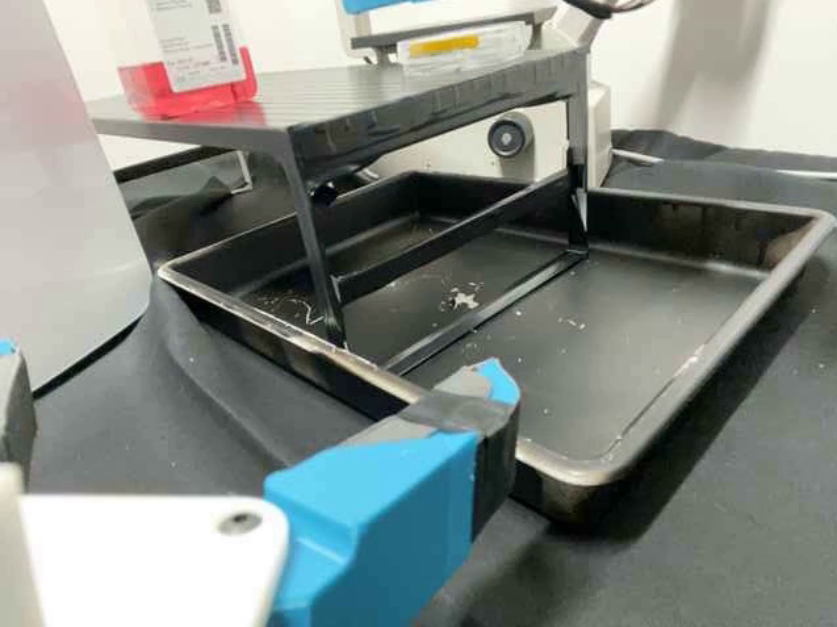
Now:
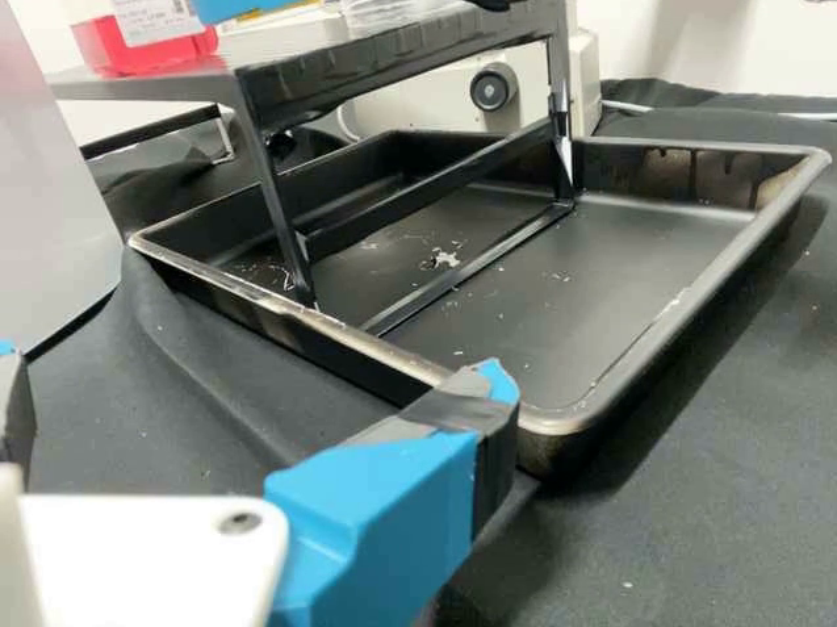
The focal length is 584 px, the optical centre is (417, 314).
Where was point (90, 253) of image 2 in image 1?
[120, 282]
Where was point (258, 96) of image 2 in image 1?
[306, 151]
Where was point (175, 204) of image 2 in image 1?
[198, 234]
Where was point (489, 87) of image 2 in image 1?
[506, 135]
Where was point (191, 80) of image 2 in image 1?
[239, 131]
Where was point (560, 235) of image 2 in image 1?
[574, 282]
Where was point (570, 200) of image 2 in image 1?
[584, 247]
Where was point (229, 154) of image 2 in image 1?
[247, 184]
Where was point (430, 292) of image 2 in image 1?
[450, 333]
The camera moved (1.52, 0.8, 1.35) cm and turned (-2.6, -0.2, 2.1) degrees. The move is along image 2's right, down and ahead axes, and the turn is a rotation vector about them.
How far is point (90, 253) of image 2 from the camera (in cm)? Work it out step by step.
Match in image 1: (120, 282)
Lens distortion: small
Without the rotation = (120, 282) rotated by (2.6, 0.2, -2.1) degrees = (120, 266)
Disparity in x = 120 − 90 = 30 px
Pixels from centre = 120 − 417 = -297 px
Depth = (focal length × move right − pixels from centre × move ahead) ÷ disparity = (584 × 1.52 − (-297) × 1.35) ÷ 30 = (887.68 − (-400.95)) ÷ 30 = 1288.63 ÷ 30 = 43.0 cm
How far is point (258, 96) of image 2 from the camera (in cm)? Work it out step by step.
Match in image 1: (306, 151)
Lens distortion: small
Without the rotation = (306, 151) rotated by (2.6, 0.2, -2.1) degrees = (300, 126)
Disparity in x = 300 − 258 = 42 px
Pixels from centre = 300 − 417 = -117 px
Depth = (focal length × move right − pixels from centre × move ahead) ÷ disparity = (584 × 1.52 − (-117) × 1.35) ÷ 42 = (887.68 − (-157.95)) ÷ 42 = 1045.63 ÷ 42 = 24.9 cm
